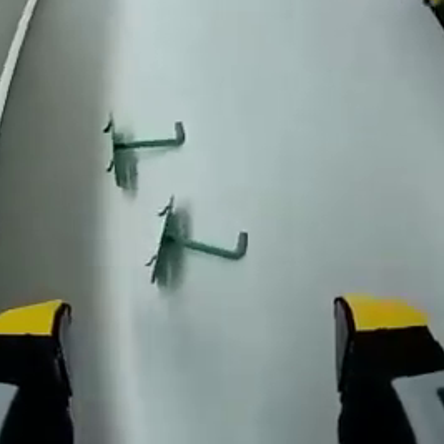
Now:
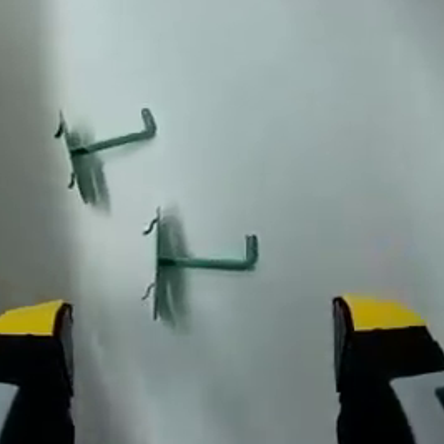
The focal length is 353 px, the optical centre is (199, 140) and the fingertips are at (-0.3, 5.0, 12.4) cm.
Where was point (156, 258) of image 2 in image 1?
[162, 234]
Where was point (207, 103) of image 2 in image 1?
[229, 124]
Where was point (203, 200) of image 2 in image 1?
[212, 199]
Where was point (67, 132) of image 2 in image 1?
[114, 129]
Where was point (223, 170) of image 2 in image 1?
[233, 178]
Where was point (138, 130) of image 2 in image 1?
[170, 138]
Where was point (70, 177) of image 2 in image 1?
[110, 163]
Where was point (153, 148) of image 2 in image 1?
[180, 153]
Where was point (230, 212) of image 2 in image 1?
[232, 211]
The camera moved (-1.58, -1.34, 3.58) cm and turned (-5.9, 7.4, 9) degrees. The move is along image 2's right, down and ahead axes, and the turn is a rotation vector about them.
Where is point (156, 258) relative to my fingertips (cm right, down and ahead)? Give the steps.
In image 1: (162, 234)
Lens distortion: small
Without the rotation = (162, 234) rotated by (5.9, -7.4, -9) degrees = (129, 206)
Parallax in y = 206 - 258 = -52 px
Pixels from centre = 206 - 140 = 66 px
Depth = (focal length * move down - pixels from centre * move ahead) / parallax = (353 * (-1.34) - 66 * 3.58) / (-52) = (-473.02 - 236.28) / (-52) = -709.3 / (-52) = 13.6 cm
Right of the camera: about -1.7 cm
Down from the camera: about 4.7 cm
From the fingertips = (right, down, depth) - fingertips = (-1.7, 4.7, 13.6) - (-0.3, 5.0, 12.4) = (-1.4, -0.3, 1.2) cm
Between the fingers? maybe
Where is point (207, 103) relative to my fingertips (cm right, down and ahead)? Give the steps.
In image 1: (229, 124)
Lens distortion: small
Without the rotation = (229, 124) rotated by (5.9, -7.4, -9) degrees = (178, 86)
Parallax in x = 178 - 207 = -29 px
Pixels from centre = 178 - 199 = -21 px
Depth = (focal length * move right - pixels from centre * move ahead) / parallax = (353 * (-1.58) - (-21) * 3.58) / (-29) = (-557.74 - (-75.18)) / (-29) = -482.56 / (-29) = 16.6 cm
Right of the camera = (x - centre x) * depth / focal length = (207 - 199) * 16.6 / 353 = 0.4 cm
Down from the camera = (y - centre y) * depth / focal length = (103 - 140) * 16.6 / 353 = -1.7 cm
From the fingertips = (right, down, depth) - fingertips = (0.4, -1.7, 16.6) - (-0.3, 5.0, 12.4) = (0.7, -6.7, 4.2) cm
Between the fingers? no
